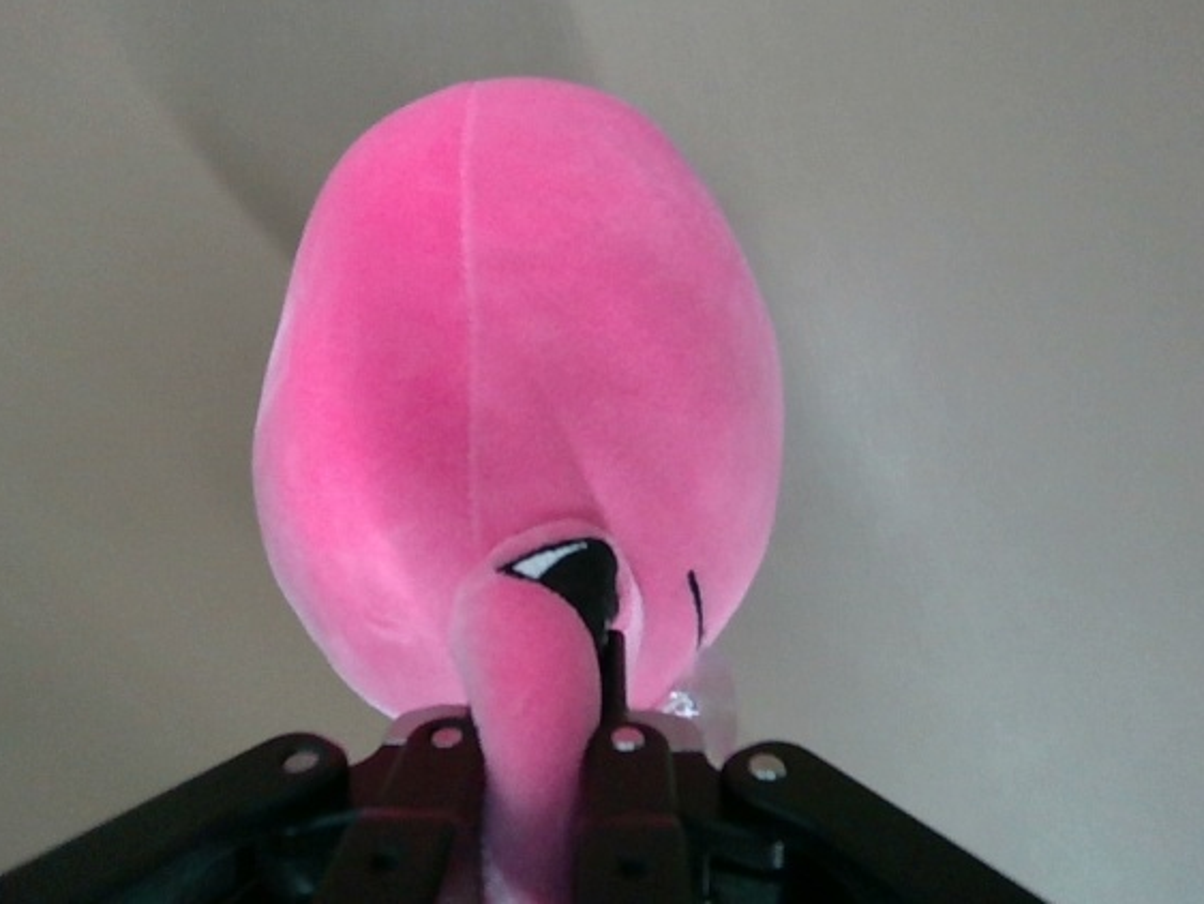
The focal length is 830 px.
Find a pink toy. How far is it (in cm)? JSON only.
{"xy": [521, 416], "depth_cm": 17.5}
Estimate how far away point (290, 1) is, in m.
0.315
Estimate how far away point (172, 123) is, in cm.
33.3
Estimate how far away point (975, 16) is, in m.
0.331
